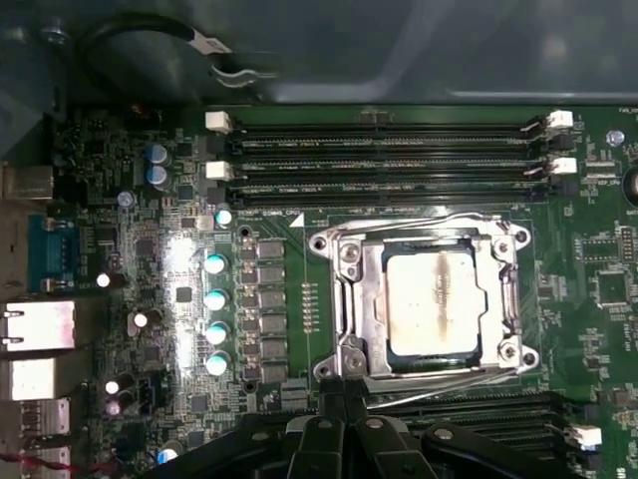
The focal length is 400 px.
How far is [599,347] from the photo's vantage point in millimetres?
185

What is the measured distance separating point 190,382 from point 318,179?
0.342ft

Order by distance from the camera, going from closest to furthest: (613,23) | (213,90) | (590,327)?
(613,23)
(213,90)
(590,327)

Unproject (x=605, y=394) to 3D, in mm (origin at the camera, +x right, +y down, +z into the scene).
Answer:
(135, 71, 183)

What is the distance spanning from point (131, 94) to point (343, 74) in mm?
87

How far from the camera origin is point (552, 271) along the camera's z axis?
18.5 centimetres

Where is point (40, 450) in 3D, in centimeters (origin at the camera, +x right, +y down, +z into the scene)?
(-10.5, 7.8, 14.7)

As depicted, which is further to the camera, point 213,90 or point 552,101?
point 552,101

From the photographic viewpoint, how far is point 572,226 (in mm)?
188

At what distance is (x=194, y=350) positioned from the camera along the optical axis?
16.9 cm

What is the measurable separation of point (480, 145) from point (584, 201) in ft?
0.194

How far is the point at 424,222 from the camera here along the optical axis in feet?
0.587

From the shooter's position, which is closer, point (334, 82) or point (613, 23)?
point (613, 23)

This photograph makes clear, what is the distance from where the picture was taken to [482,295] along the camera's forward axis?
0.175m

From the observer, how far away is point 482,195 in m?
0.182

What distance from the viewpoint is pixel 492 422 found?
17.5 centimetres

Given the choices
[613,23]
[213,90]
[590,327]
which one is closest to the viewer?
[613,23]

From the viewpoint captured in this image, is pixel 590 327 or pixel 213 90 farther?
pixel 590 327

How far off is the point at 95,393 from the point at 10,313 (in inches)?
1.94

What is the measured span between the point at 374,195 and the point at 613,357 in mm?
139

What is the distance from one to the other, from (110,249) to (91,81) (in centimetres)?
6.8

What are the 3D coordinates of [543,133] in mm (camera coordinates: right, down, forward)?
(102, -50, 177)

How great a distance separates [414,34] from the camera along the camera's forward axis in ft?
0.440
